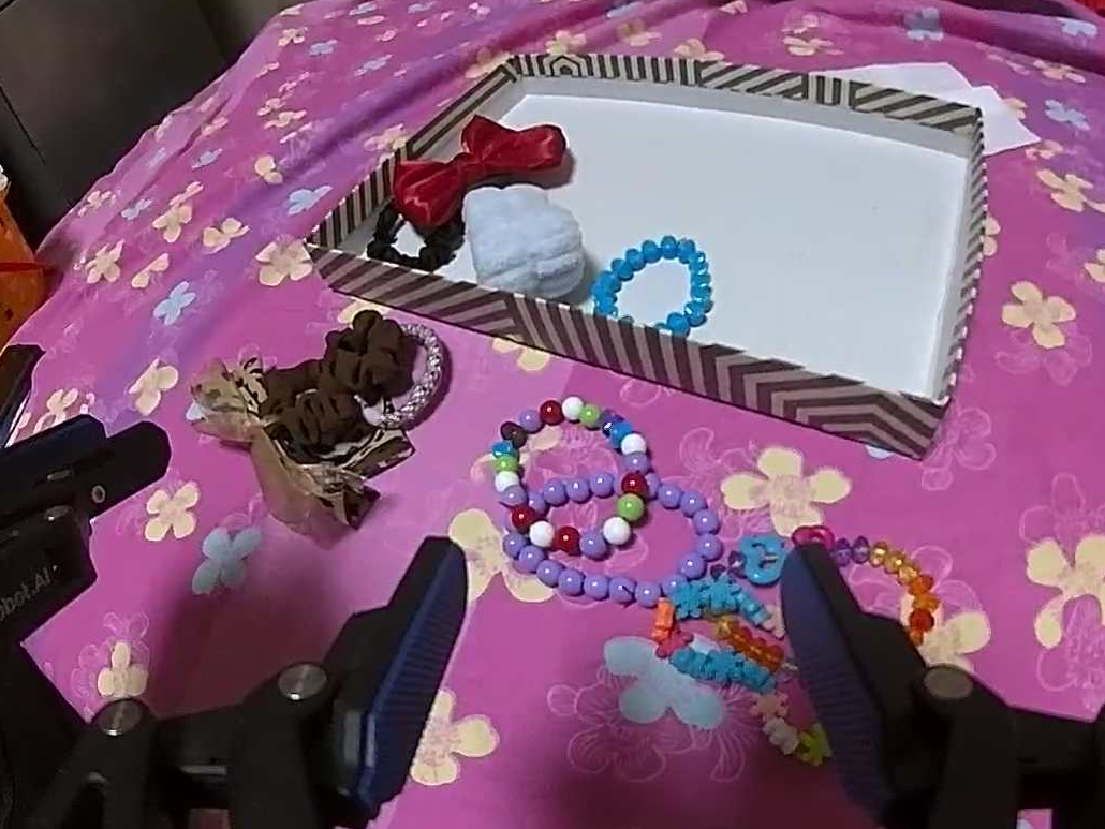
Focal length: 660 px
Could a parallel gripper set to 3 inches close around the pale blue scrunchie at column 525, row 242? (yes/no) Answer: yes
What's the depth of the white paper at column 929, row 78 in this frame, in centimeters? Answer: around 41 centimeters
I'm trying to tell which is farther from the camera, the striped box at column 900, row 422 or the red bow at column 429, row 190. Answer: the red bow
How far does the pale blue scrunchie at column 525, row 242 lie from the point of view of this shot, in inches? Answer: around 11 inches
